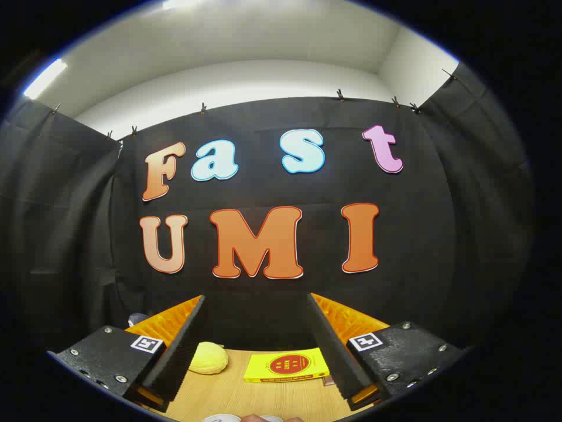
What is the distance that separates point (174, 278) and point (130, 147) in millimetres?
1023

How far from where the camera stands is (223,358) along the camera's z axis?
41.5 centimetres

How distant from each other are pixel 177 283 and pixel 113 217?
608mm

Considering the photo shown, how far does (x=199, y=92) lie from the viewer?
0.971 m

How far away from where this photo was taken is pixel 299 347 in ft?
2.006

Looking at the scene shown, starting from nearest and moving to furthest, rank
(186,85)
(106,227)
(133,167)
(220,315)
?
(220,315)
(106,227)
(133,167)
(186,85)

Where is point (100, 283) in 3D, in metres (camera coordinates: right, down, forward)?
(-0.955, 0.445, 0.615)

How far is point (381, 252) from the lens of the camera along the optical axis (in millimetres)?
682

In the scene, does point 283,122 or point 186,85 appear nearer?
point 283,122

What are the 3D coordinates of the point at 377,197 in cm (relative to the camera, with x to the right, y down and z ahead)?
(40.1, -6.5, 72.8)

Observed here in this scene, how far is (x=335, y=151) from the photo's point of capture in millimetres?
782

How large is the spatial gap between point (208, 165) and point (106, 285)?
0.946 m

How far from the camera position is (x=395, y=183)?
2.403 feet

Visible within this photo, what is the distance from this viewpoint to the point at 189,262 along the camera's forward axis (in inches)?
29.03

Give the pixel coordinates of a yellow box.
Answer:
[287, 365]

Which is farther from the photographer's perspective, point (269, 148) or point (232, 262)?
point (269, 148)

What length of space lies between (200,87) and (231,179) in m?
0.911

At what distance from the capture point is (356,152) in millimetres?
774
